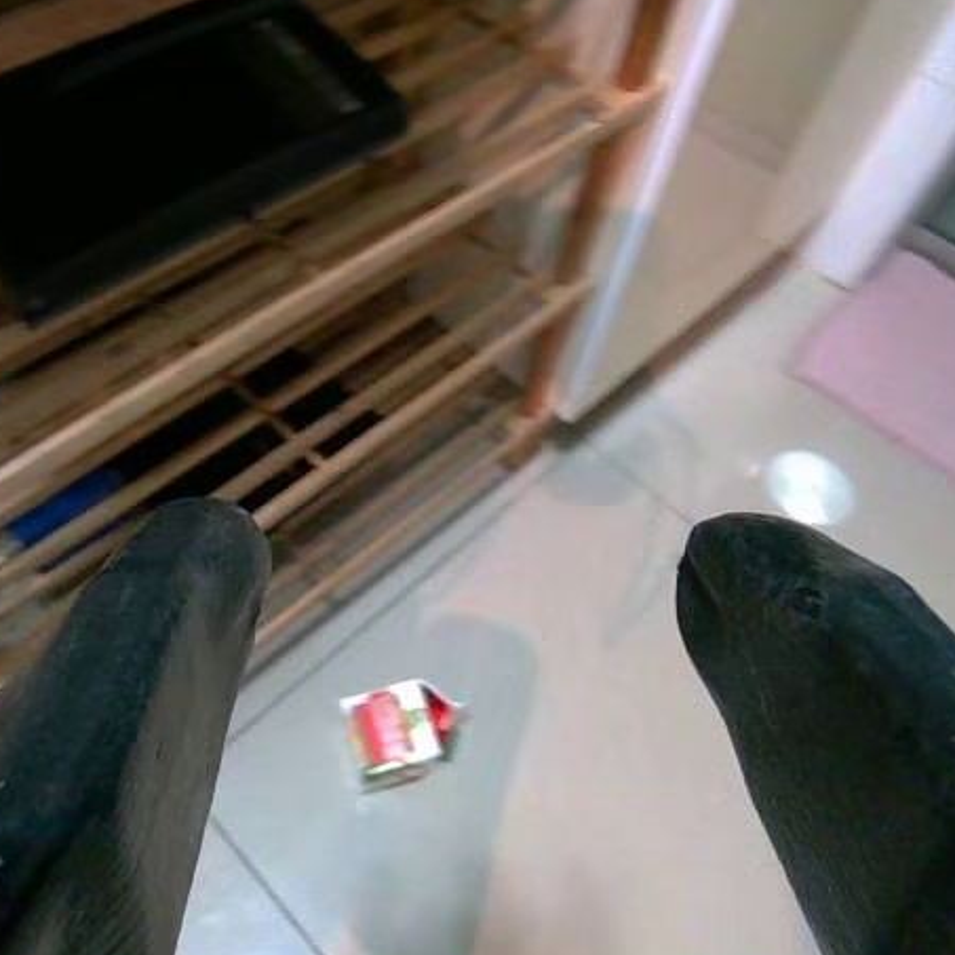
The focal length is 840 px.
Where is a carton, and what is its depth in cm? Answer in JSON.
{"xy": [395, 732], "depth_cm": 72.5}
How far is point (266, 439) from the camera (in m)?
0.66
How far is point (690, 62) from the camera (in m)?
0.56
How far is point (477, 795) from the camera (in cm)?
75.8
